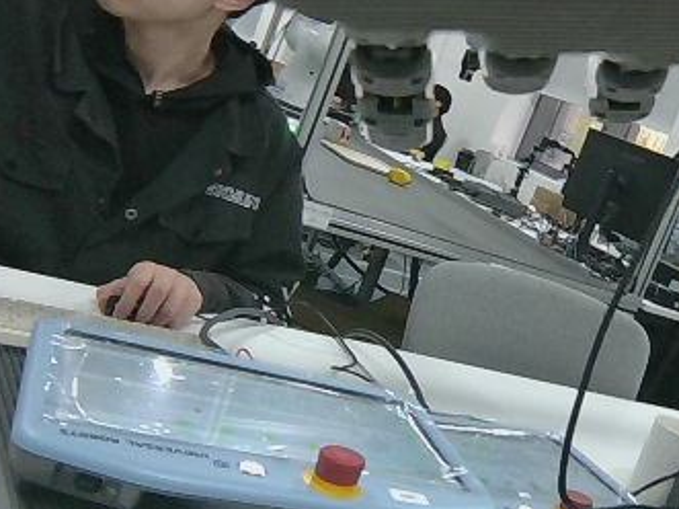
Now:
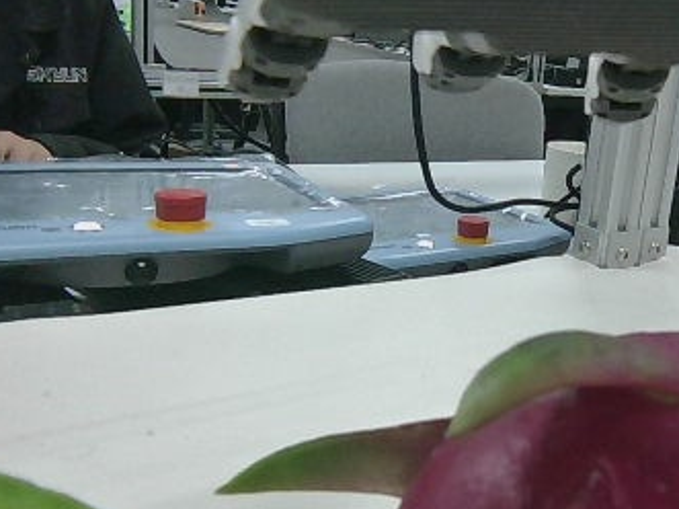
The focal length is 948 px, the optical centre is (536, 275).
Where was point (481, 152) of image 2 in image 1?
[580, 378]
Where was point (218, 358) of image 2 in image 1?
out of view
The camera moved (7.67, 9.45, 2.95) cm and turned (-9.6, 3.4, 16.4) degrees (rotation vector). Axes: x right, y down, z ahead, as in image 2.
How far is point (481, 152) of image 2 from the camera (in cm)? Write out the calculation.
Match in image 1: (580, 378)
Lens distortion: small
Corrected for the turn = (580, 378) rotated by (9.6, -3.4, -16.4) degrees = (529, 212)
Shift in y = 212 − 152 = 60 px
Pixels from centre = 212 − 275 = -63 px
Depth = (focal length × move down − pixels from centre × move ahead) / shift = (948 × 9.45 − (-63) × 2.95) / 60 = (8958.6 − (-185.85)) / 60 = 9144.45 / 60 = 152.4 cm
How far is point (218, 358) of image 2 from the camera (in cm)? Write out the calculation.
Match in image 1: out of view, so can't triangulate
Estimated depth ≈ 42.5 cm
